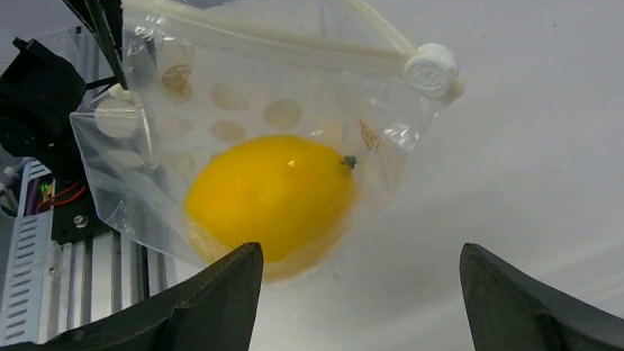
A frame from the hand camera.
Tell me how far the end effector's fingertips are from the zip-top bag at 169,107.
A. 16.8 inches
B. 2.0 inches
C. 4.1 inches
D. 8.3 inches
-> C.
